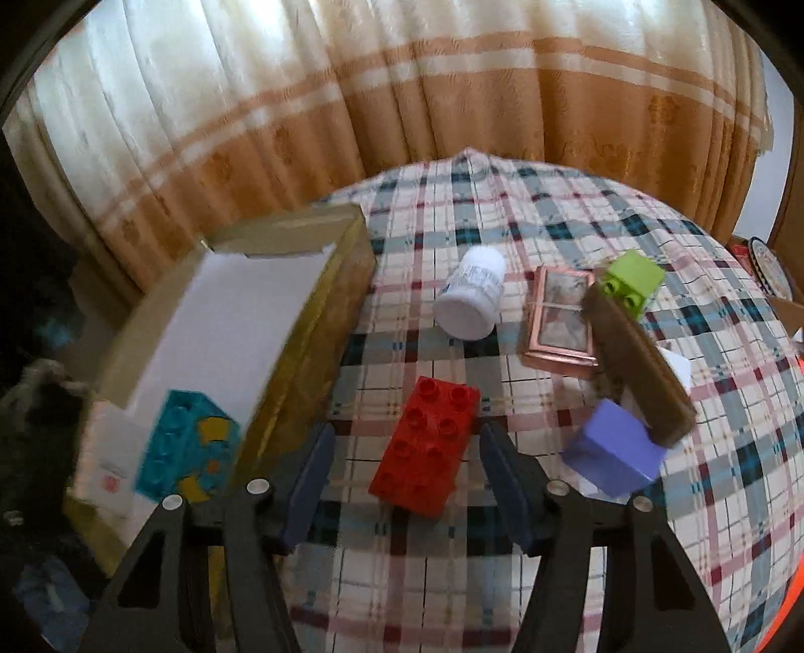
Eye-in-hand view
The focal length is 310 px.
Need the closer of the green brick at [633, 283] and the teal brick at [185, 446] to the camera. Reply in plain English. I'd say the teal brick.
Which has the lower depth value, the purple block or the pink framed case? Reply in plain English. Should be the purple block.
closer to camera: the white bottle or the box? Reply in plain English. The closer one is the white bottle.
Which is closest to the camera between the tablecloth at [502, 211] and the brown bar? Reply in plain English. The brown bar sits closer.
